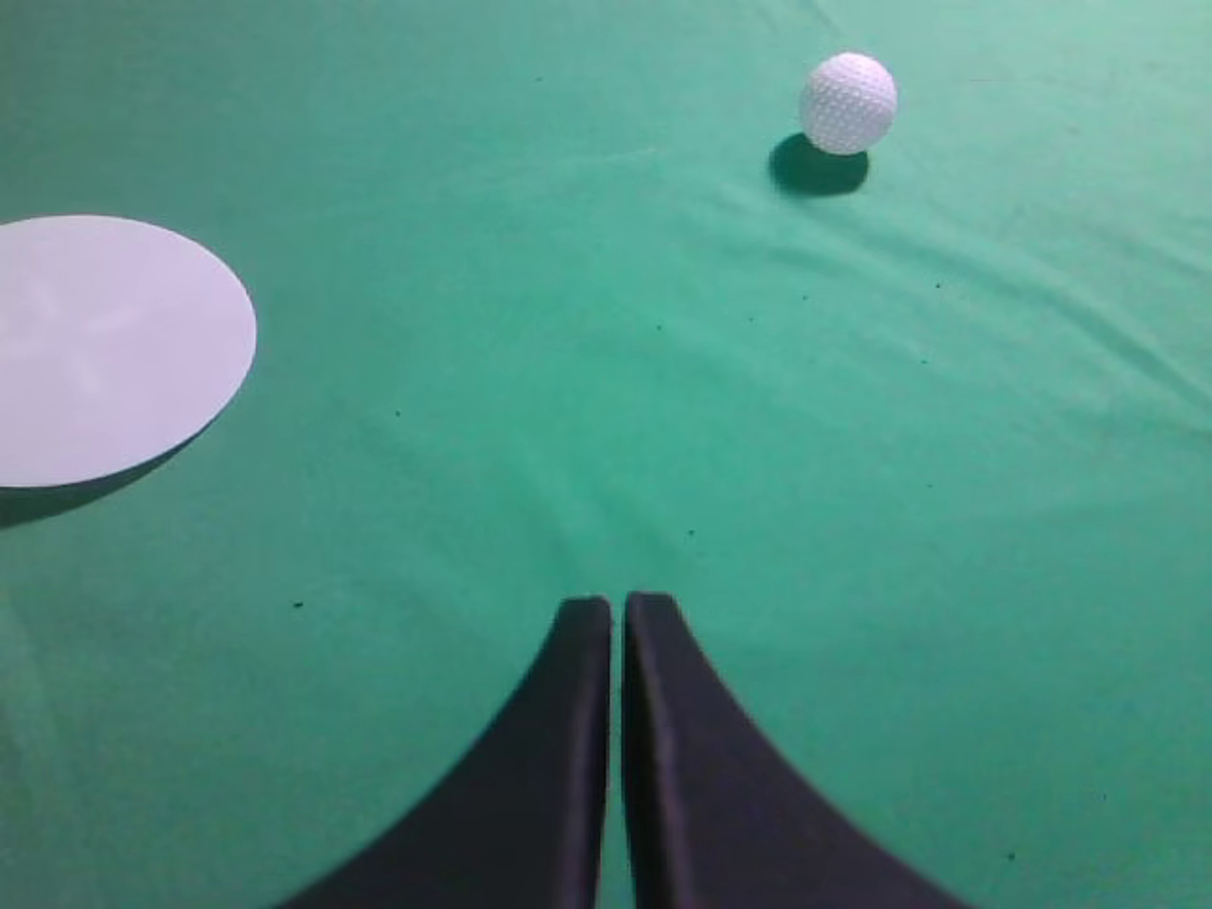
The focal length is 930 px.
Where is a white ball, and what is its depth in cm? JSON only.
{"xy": [847, 103], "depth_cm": 37.8}
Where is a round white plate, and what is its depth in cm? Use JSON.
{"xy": [127, 326], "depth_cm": 31.9}
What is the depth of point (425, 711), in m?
0.253
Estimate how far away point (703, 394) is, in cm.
32.4
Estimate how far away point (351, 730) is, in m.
0.249
